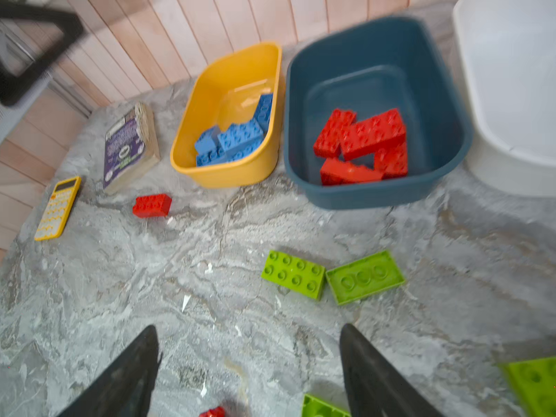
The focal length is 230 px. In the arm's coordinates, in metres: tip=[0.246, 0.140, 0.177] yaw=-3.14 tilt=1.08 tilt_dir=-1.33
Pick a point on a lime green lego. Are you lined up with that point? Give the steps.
Lime green lego: at (293, 272)
Spot straight below the gripper: (316, 350)
Gap right in the picture ≈ -0.010 m
Gap up in the picture ≈ 0.066 m
Picture right, in the arm's axes = (cos(yaw), sin(yaw)) = (cos(-3.14), sin(-3.14)) = (-1.000, -0.002)
Picture up, in the arm's axes = (-sin(yaw), cos(yaw)) = (0.002, -1.000)
Move = gap right · picture right + gap up · picture up = -0.010 · (-1.000, -0.002) + 0.066 · (0.002, -1.000) = (0.010, -0.066) m
Target = tip + move = (0.246, 0.140) + (0.010, -0.066) = (0.256, 0.074) m
Length of the move = √(0.010² + (-0.066)²) = 0.067 m
Lined up (within 0.02 m)? 0.067 ≥ 0.02, so no
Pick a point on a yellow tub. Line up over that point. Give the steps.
Yellow tub: at (244, 75)
Spot straight below the gripper: (316, 350)
Gap right in the picture ≈ -0.059 m
Gap up in the picture ≈ 0.423 m
Picture right, in the arm's axes = (cos(yaw), sin(yaw)) = (cos(-3.14), sin(-3.14)) = (-1.000, -0.002)
Picture up, in the arm's axes = (-sin(yaw), cos(yaw)) = (0.002, -1.000)
Move = gap right · picture right + gap up · picture up = -0.059 · (-1.000, -0.002) + 0.423 · (0.002, -1.000) = (0.060, -0.423) m
Target = tip + move = (0.246, 0.140) + (0.060, -0.423) = (0.306, -0.283) m
Length of the move = √(0.060² + (-0.423)²) = 0.427 m
Lined up before the move (within 0.02 m)? 0.427 ≥ 0.02, so no
